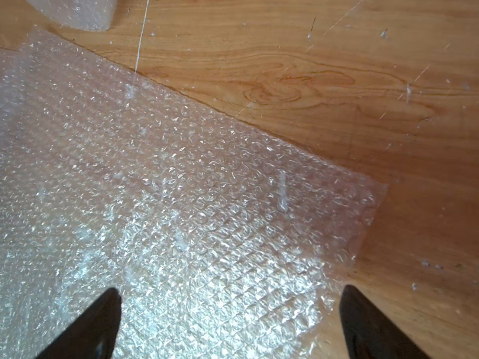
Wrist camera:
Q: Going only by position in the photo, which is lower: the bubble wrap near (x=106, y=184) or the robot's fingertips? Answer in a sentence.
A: The robot's fingertips are lower in the photo.
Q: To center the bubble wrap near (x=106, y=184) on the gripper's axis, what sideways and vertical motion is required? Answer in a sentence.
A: Shift 12.1 centimetres to the left and 4.0 centimetres down.
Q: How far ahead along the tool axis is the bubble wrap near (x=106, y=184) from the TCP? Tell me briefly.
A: 13.9 centimetres more.
